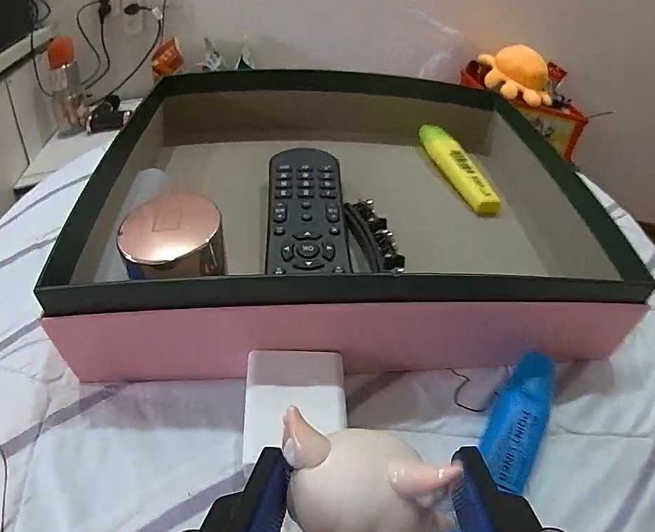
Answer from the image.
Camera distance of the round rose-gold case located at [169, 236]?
It's 169 millimeters away.
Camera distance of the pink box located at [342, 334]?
It's 170 millimeters away.
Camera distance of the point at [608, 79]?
It's 1137 millimeters away.
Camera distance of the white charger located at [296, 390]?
It's 161 millimeters away.
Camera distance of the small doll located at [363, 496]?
It's 83 millimeters away.
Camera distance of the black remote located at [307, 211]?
It's 243 millimeters away.
